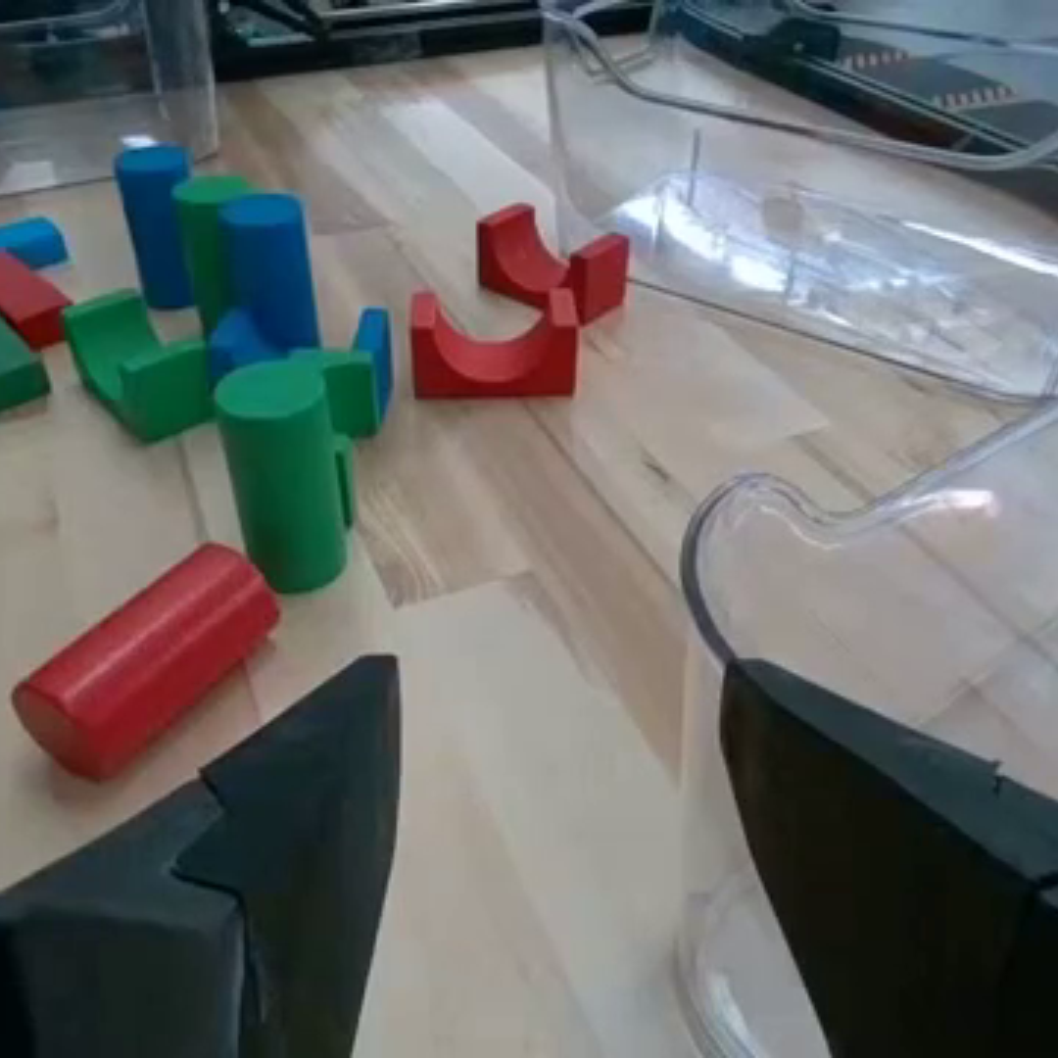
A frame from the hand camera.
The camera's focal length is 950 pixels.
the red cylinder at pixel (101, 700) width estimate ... 1 inch.
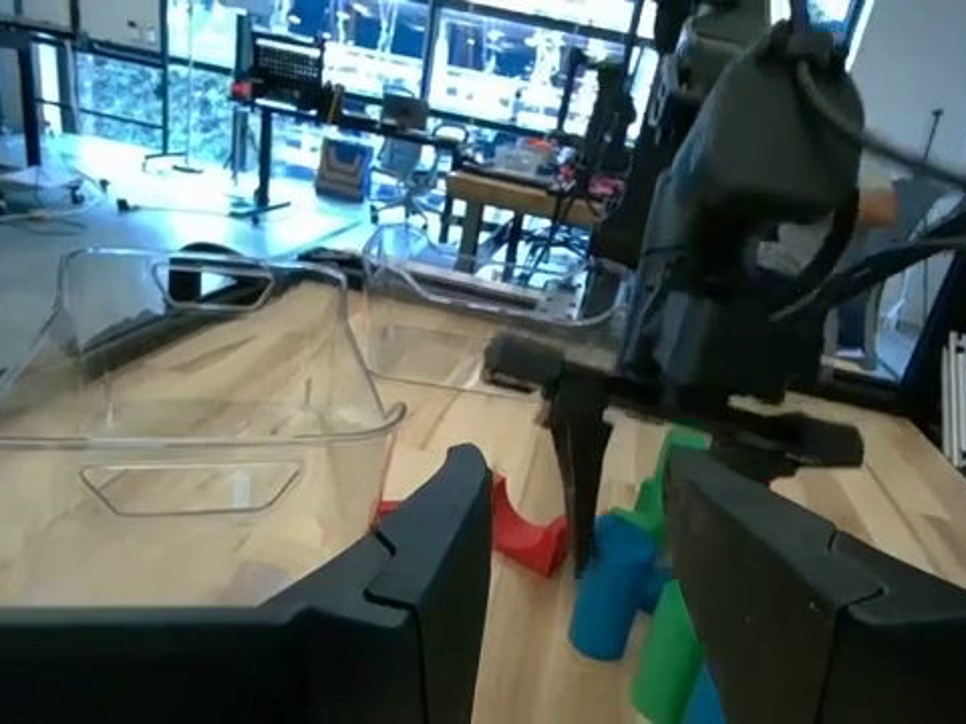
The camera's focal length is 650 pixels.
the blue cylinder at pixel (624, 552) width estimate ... 1 inch.
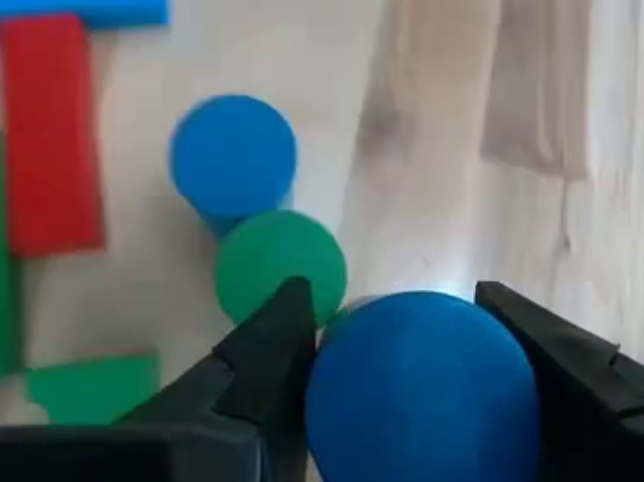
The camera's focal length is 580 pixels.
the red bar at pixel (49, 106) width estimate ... 1 inch.
